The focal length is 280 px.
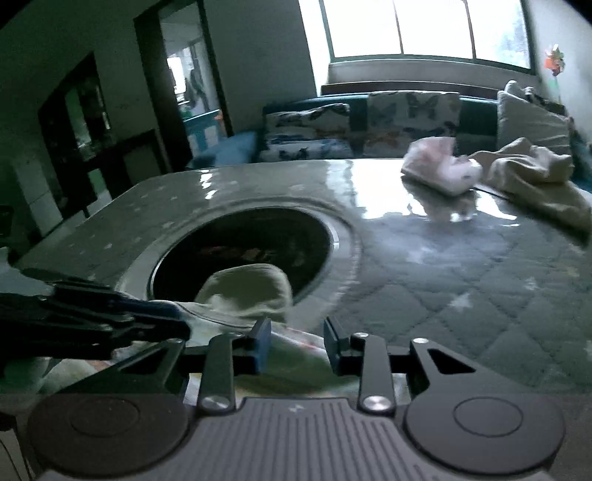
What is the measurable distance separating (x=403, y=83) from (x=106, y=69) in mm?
3110

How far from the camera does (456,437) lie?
39 millimetres

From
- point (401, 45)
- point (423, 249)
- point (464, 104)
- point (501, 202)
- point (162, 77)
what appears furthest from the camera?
point (162, 77)

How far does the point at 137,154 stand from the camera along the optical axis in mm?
2577

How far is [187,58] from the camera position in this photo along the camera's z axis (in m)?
3.182

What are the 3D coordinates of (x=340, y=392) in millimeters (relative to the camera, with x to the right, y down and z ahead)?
(27, 83, 153)

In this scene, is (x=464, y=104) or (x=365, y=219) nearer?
(x=365, y=219)

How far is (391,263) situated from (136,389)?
0.250m

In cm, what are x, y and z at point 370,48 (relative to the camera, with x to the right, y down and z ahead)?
(70.5, -194.7, 197.6)

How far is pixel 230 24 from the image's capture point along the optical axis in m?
1.553

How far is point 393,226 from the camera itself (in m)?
0.317

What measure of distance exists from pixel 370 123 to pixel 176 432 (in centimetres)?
185.0

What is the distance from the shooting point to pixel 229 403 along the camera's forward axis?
0.055m

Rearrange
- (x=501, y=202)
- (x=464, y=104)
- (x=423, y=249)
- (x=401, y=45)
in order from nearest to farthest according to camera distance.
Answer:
(x=423, y=249) → (x=501, y=202) → (x=464, y=104) → (x=401, y=45)

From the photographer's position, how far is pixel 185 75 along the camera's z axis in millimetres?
3273

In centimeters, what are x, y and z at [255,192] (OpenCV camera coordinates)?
(-7.1, -11.3, 47.9)

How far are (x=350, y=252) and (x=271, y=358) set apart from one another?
15.7 centimetres

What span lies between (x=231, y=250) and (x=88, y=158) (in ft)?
13.166

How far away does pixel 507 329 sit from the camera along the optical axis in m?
0.168

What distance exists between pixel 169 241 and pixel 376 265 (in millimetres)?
303

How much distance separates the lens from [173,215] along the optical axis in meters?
0.472

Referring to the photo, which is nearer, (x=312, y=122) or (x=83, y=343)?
(x=83, y=343)

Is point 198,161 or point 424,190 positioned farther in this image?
point 198,161
